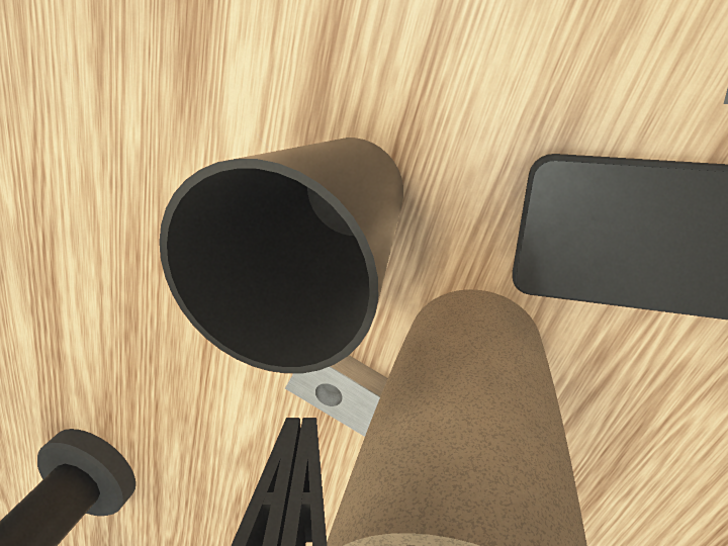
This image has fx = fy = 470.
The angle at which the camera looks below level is 60°.
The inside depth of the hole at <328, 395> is 1.3 cm.
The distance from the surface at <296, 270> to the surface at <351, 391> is 10.3 cm.
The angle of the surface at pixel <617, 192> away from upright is 90°.
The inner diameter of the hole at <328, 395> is 1.8 cm.
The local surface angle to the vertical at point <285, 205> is 7°.
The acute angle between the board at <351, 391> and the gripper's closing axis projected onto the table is 28°.
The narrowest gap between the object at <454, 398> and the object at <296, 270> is 3.3 cm.
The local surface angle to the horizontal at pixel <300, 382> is 0°.
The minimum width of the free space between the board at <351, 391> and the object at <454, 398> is 1.7 cm.
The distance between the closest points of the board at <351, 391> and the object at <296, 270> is 7.2 cm.
